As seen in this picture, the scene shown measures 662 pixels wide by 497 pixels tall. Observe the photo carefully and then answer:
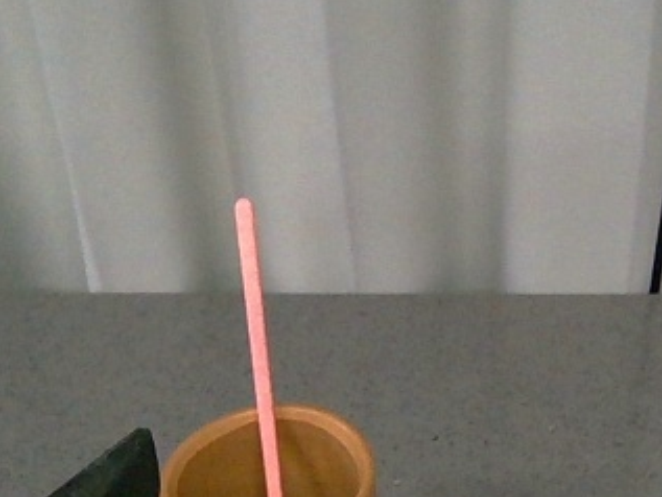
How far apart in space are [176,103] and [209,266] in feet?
0.46

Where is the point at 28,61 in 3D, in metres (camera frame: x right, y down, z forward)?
(-0.218, -0.136, 0.630)

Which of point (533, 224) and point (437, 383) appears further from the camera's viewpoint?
point (533, 224)

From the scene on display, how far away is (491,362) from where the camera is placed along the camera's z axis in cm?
56.8

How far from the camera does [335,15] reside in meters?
0.56

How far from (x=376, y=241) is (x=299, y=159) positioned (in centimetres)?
8.7

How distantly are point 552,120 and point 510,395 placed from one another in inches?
7.74

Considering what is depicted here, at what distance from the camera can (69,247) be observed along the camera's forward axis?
705 millimetres

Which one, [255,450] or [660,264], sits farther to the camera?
[660,264]

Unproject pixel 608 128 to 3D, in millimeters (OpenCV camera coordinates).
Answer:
(197, -85, 574)

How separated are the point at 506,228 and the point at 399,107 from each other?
125mm

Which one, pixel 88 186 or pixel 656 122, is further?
pixel 88 186

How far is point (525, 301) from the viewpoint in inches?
24.89

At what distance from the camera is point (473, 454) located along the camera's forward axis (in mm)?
488

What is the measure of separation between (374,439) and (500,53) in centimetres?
27.7

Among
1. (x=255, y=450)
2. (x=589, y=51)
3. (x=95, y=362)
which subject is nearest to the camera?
(x=255, y=450)

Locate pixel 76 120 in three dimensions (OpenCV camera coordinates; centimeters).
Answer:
(-18.1, -9.2, 61.7)

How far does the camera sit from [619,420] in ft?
1.65

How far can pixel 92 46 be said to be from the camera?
589 millimetres

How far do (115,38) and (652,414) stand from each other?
436 millimetres

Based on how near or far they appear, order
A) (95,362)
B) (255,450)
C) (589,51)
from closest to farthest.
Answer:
(255,450) → (589,51) → (95,362)

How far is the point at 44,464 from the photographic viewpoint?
51.3cm

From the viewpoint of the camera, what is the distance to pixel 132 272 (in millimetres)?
682
